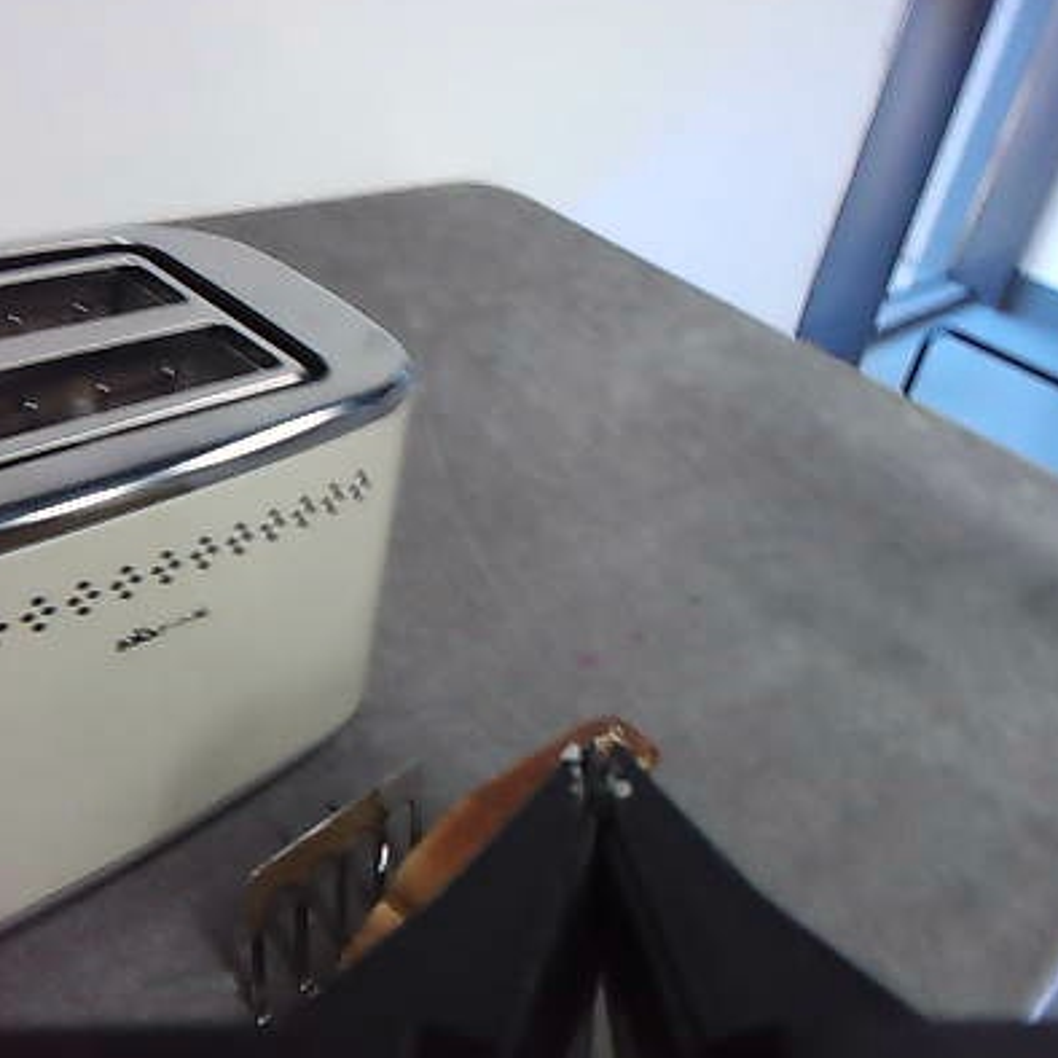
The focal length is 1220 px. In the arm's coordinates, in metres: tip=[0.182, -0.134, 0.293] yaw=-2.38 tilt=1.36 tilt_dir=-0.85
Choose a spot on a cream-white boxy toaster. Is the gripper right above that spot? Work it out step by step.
Cream-white boxy toaster: pixel (60, 490)
Where the gripper would land: below the image
Offset right in the image ~ -0.129 m
Offset up in the image ~ 0.189 m
Image right, in the arm's axes = (cos(yaw), sin(yaw)) = (cos(-2.38), sin(-2.38)) = (-0.724, -0.690)
Image up, in the arm's axes = (-sin(yaw), cos(yaw)) = (0.690, -0.724)
Move = offset right * image right + offset up * image up = -0.129 * (-0.724, -0.690) + 0.189 * (0.690, -0.724) = (0.224, -0.048) m
Goal = tip + move = (0.182, -0.134) + (0.224, -0.048) = (0.406, -0.182) m
Length of the move = sqrt(0.224**2 + (-0.048)**2) = 0.229 m
Lined up (within 0.02 m)? 0.229 >= 0.02, so no
